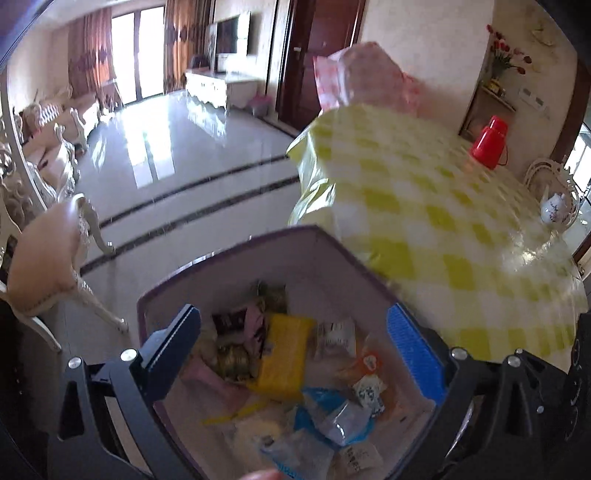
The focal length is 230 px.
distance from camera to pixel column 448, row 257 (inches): 10.7
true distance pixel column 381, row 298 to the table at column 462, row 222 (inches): 10.2
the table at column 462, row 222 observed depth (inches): 13.5
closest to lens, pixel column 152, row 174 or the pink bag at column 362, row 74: pink bag at column 362, row 74
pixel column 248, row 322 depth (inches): 10.3
